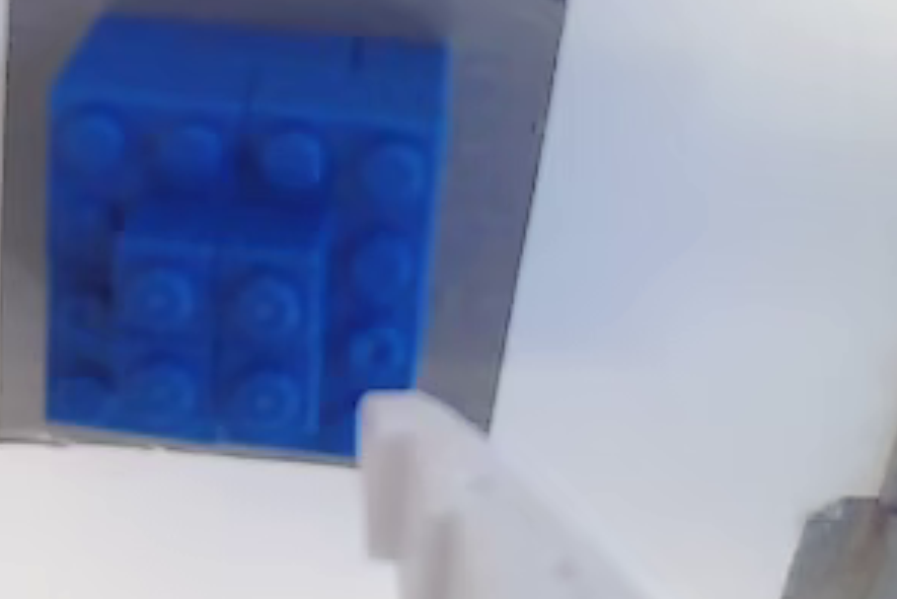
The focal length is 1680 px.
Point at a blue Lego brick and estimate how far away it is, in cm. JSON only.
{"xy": [241, 174], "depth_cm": 13.5}
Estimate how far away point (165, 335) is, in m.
0.132
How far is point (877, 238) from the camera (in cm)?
15.1
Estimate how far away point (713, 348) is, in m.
0.157
